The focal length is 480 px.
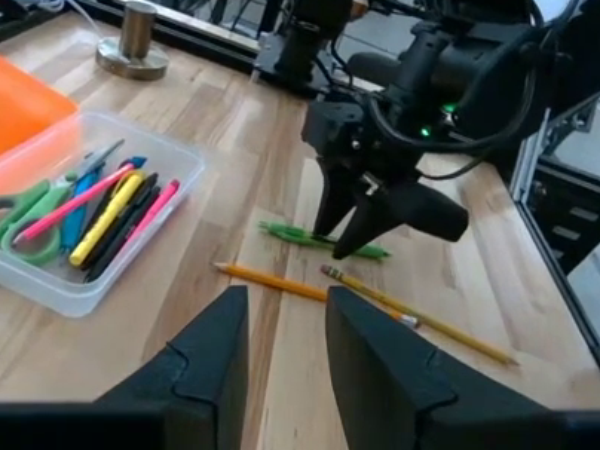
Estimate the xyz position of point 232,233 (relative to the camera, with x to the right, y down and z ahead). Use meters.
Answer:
(-0.063, 0.008, 0.438)

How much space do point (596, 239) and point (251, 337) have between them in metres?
0.753

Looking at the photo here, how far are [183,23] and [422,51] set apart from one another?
55.9 cm

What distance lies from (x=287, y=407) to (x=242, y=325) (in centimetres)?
25.5

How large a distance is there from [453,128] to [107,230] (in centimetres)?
26.8

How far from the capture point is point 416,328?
430 mm

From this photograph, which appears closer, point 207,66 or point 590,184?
point 207,66

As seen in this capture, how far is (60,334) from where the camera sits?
294 mm

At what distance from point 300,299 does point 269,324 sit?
0.148ft

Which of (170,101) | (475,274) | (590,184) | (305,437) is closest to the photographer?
(305,437)

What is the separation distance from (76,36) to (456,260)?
0.586 metres

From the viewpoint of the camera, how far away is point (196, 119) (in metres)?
0.588

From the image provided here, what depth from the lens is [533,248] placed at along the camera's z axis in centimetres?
63.4

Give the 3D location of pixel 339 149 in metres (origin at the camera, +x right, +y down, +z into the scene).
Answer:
(0.030, -0.061, 0.392)

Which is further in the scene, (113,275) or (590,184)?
(590,184)

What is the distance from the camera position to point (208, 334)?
78 mm

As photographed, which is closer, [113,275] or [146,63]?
[113,275]

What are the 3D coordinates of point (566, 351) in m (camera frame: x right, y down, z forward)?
(0.253, 0.121, 0.485)

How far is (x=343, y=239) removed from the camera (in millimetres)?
436

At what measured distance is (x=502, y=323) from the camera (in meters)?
0.482

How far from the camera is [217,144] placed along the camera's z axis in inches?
21.89

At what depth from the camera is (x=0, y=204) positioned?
1.124 feet

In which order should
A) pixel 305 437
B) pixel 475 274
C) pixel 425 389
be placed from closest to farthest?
pixel 425 389 < pixel 305 437 < pixel 475 274
